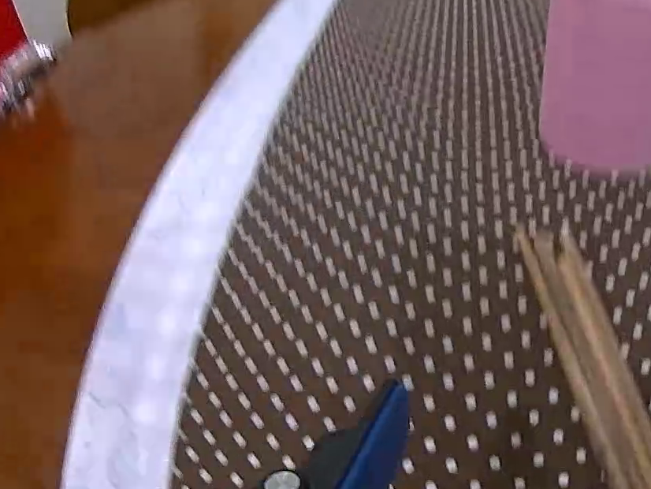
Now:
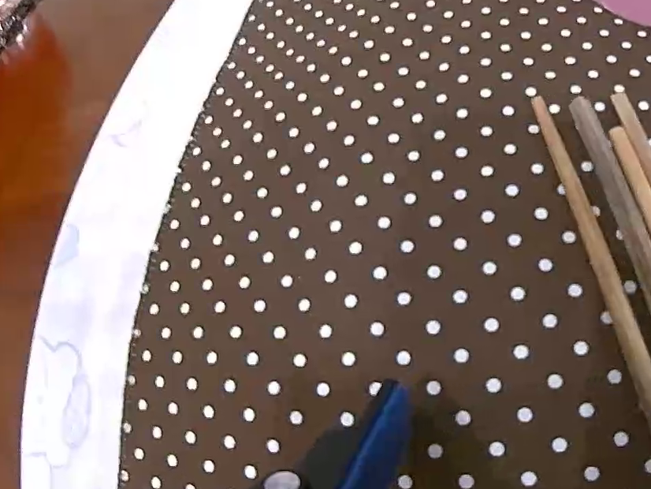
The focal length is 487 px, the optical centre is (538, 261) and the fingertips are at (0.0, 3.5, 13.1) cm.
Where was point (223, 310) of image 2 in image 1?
[264, 382]
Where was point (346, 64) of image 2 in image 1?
[355, 193]
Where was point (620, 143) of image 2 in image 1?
[565, 267]
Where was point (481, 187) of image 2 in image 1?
[463, 303]
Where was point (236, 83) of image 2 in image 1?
[262, 198]
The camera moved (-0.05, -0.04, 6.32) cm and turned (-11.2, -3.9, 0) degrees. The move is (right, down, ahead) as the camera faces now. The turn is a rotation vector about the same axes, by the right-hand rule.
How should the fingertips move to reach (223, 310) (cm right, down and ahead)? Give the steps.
Match in image 1: (264, 382)
Lens distortion: significant, but it mostly cancels in the depth
Without the rotation = (264, 382) rotated by (11.2, 3.9, 0) degrees = (313, 282)
Parallax in x = 313 - 223 = 90 px
Pixels from centre = 313 - 538 = -225 px
Depth = (focal length * move right - pixels from centre * move ahead) / parallax = (487 * (-0.05) - (-225) * 6.32) / 90 = (-24.35 - (-1422)) / 90 = 1397.65 / 90 = 15.5 cm
Right of the camera ~ -11.9 cm
Down from the camera ~ 1.9 cm
Offset = (right, down, depth) - fingertips = (-11.9, 1.9, 15.5) - (0.0, 3.5, 13.1) = (-11.9, -1.6, 2.4) cm
If I closed now, would that point be between the fingertips? no
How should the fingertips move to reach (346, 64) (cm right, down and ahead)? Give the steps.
Match in image 1: (355, 193)
Lens distortion: too large to triangulate
Estimated depth ~ 19.4 cm
Right of the camera ~ -8.7 cm
Down from the camera ~ -8.9 cm
Offset = (right, down, depth) - fingertips = (-8.7, -8.9, 19.4) - (0.0, 3.5, 13.1) = (-8.7, -12.4, 6.3) cm
If I closed now, would that point be between the fingertips? no
